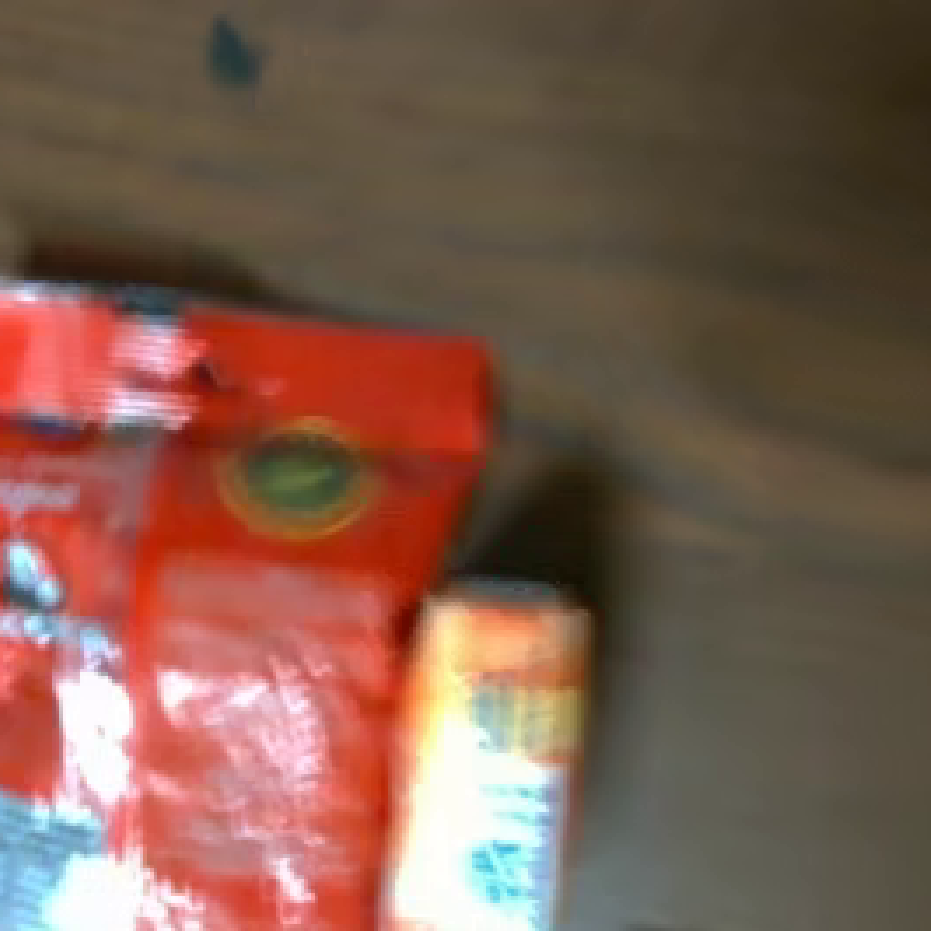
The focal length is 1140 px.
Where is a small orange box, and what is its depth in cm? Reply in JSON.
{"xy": [495, 677], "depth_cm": 19.0}
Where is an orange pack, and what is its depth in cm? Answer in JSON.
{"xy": [215, 456], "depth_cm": 22.5}
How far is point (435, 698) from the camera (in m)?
0.193
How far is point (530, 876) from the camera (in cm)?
19.4
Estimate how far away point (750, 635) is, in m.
0.232
